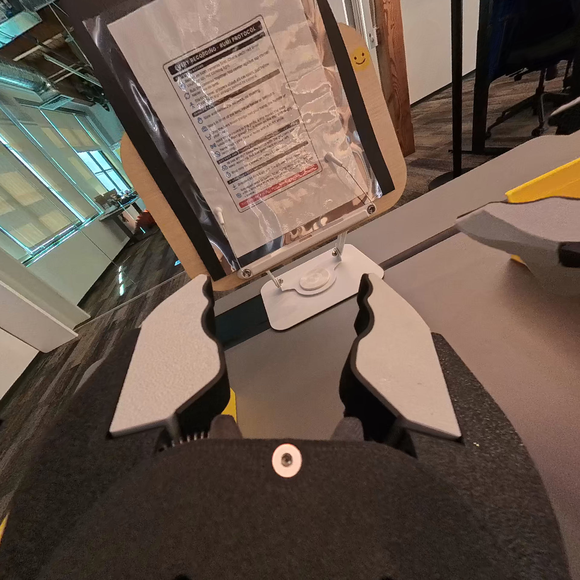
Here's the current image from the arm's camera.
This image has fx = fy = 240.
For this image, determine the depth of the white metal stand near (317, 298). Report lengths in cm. about 44.7 cm
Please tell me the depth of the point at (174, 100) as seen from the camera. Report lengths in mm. about 288 mm
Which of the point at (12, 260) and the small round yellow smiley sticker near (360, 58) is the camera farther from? the point at (12, 260)
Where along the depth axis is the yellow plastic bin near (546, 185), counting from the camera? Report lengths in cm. about 30.6 cm
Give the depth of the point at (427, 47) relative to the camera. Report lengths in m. about 3.856 m
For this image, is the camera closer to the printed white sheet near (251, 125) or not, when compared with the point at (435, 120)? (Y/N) Y
